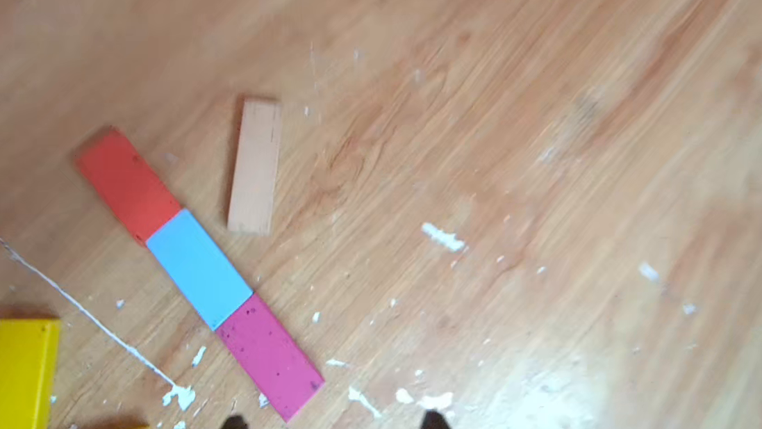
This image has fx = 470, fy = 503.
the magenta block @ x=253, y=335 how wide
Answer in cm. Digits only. 2.9
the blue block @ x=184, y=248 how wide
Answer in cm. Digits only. 2.9
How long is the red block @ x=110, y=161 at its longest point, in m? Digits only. 0.061
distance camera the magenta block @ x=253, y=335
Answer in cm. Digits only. 25.4
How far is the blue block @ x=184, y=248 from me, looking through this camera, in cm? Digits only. 26.1
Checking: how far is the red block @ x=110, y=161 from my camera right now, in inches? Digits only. 10.6
